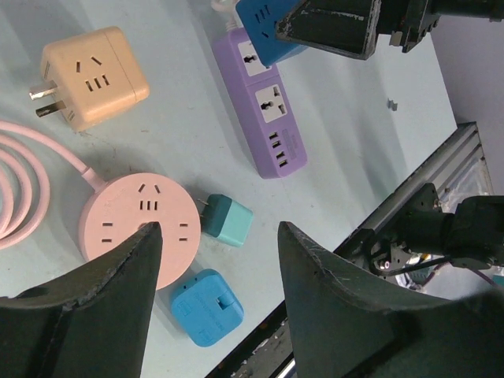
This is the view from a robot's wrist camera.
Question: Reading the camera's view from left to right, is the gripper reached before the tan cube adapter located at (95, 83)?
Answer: no

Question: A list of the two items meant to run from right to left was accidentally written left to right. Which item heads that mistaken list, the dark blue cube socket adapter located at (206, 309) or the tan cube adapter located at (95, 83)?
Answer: the tan cube adapter

